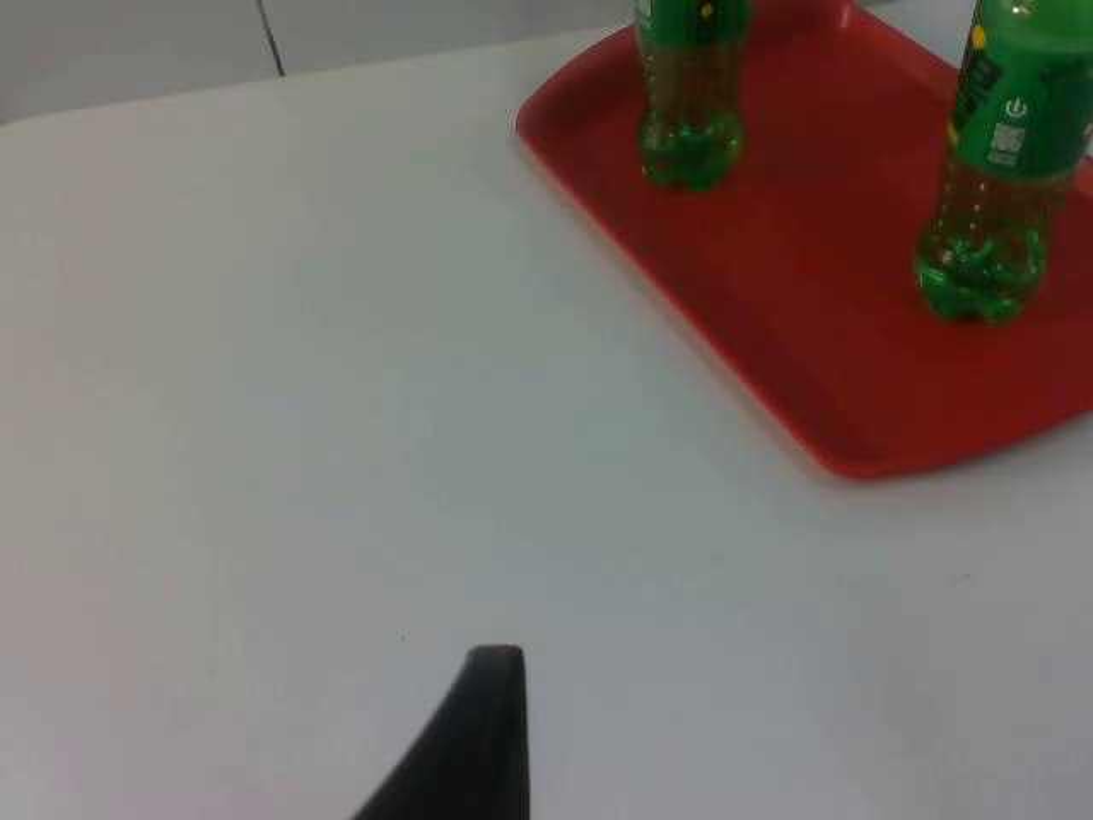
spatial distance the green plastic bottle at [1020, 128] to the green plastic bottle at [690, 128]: 18.8cm.
